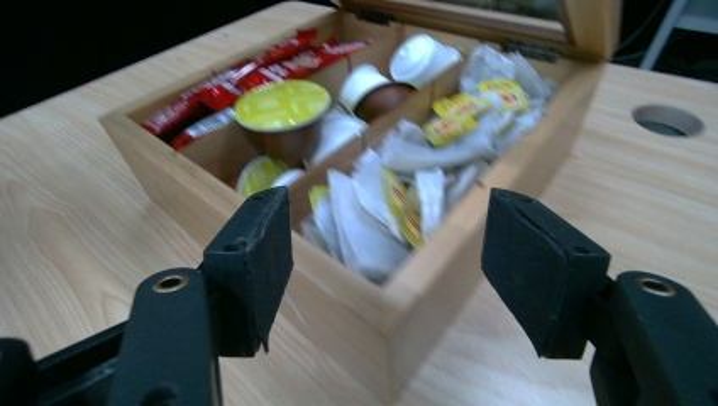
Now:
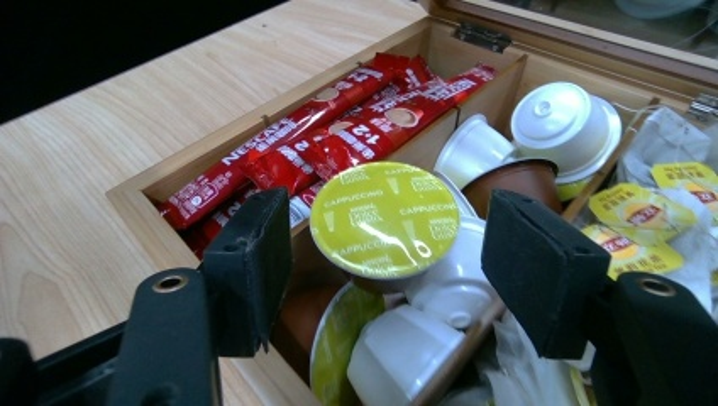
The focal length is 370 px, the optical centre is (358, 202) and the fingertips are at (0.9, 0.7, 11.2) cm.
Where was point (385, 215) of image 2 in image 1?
[281, 103]
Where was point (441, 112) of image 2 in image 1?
[335, 58]
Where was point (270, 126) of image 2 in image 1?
[216, 75]
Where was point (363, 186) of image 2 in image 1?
[269, 92]
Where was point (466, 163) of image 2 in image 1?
[358, 94]
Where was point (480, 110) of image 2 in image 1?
[369, 61]
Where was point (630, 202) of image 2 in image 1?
[459, 103]
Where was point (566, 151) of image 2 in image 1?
[421, 77]
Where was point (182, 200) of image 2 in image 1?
[153, 120]
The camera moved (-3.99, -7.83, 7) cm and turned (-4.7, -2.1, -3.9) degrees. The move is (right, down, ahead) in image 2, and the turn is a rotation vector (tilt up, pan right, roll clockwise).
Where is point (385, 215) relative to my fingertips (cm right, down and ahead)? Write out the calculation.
Match in image 1: (281, 103)
Lens distortion: small
Corrected for the turn = (281, 103) rotated by (4.7, 2.1, 3.9) degrees = (301, 66)
Disparity in y = 66 − 215 = -149 px
Pixels from centre = 66 − 202 = -136 px
Depth = (focal length × move down − pixels from centre × move ahead) / disparity = (370 × (-7.83) − (-136) × 7) / (-149) = (-2897.1 − (-952)) / (-149) = -1945.1 / (-149) = 13.1 cm
Right of the camera = (x − centre x) × depth / focal length = (385 − 358) × 13.1 / 370 = 1.0 cm
Down from the camera = (y − centre y) × depth / focal length = (215 − 202) × 13.1 / 370 = 0.5 cm
From the fingertips = (right, down, depth) − fingertips = (1.0, 0.5, 13.1) − (0.9, 0.7, 11.2) = (0.1, -0.2, 1.9) cm
Between the fingers? no
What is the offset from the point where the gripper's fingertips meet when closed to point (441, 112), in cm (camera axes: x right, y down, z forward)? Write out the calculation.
Match in image 1: (335, 58)
Lens distortion: small
Corrected for the turn = (335, 58) rotated by (4.7, 2.1, 3.9) degrees = (359, 21)
Disparity in y = 21 − 112 = -91 px
Pixels from centre = 21 − 202 = -181 px
Depth = (focal length × move down − pixels from centre × move ahead) / disparity = (370 × (-7.83) − (-181) × 7) / (-91) = (-2897.1 − (-1267)) / (-91) = -1630.1 / (-91) = 17.9 cm
Right of the camera = (x − centre x) × depth / focal length = (441 − 358) × 17.9 / 370 = 4.0 cm
Down from the camera = (y − centre y) × depth / focal length = (112 − 202) × 17.9 / 370 = -4.4 cm
From the fingertips = (right, down, depth) − fingertips = (4.0, -4.4, 17.9) − (0.9, 0.7, 11.2) = (3.1, -5.1, 6.7) cm
Between the fingers? no
